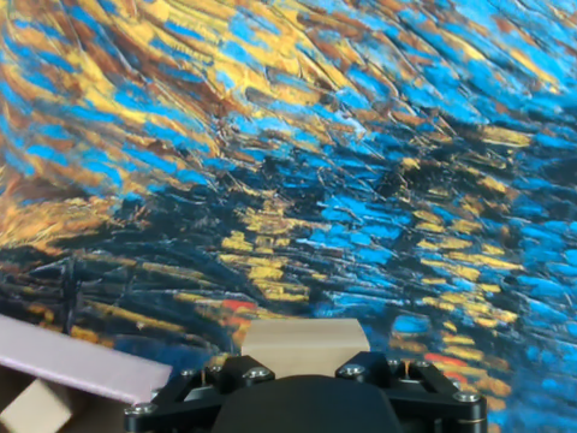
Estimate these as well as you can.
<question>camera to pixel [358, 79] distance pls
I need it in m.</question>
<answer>0.358 m.</answer>
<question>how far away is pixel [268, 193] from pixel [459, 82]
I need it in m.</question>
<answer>0.146 m.</answer>
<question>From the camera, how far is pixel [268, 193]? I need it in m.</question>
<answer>0.356 m.</answer>
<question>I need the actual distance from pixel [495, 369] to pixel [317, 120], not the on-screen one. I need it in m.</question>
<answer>0.199 m.</answer>
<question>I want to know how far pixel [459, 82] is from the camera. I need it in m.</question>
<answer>0.357 m.</answer>
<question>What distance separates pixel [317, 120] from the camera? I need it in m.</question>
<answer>0.358 m.</answer>
